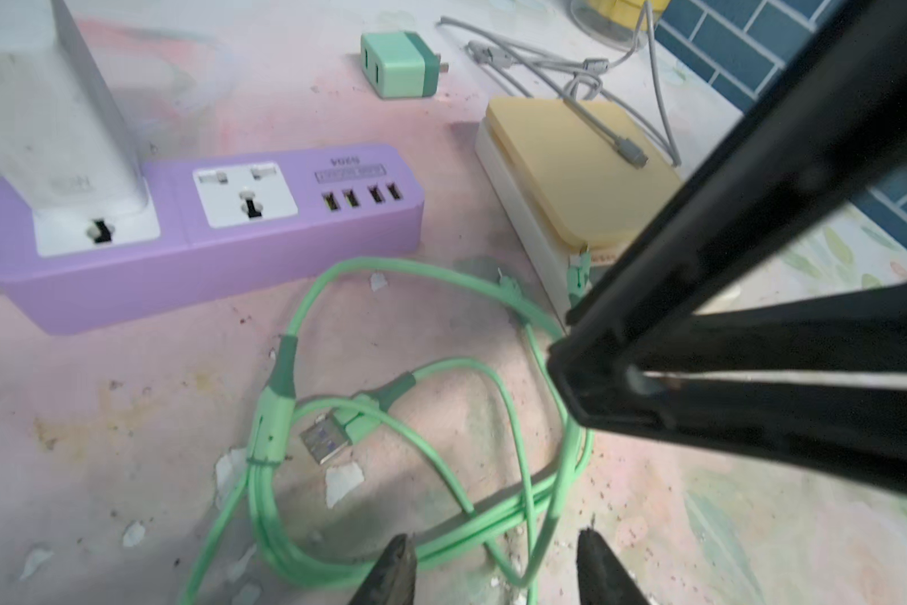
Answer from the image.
Mirror the photo across its vertical centre line. From the white charger block at <41, 118>, which way is the green adapter now, right or left?
[A] right
[B] left
B
To stop the purple power strip from being pushed sideways into the green adapter, which side of the purple power strip should a stopper go on, right or left, as the camera sees it?
[A] left
[B] right
B
